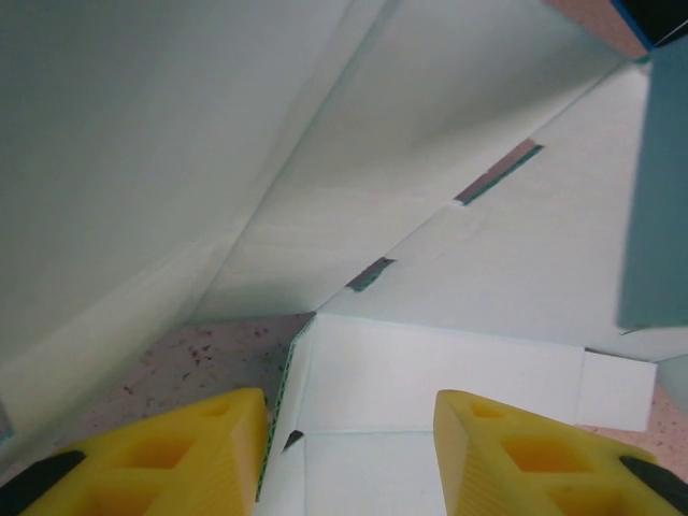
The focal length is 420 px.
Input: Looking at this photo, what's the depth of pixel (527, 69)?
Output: 5.6 cm
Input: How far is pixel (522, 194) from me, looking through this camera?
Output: 8.3 cm
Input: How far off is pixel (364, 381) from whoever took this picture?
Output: 14.1 cm
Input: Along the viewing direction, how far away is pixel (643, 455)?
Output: 6.3 cm
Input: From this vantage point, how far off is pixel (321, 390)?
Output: 13.4 cm
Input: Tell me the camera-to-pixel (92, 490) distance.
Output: 5.7 cm
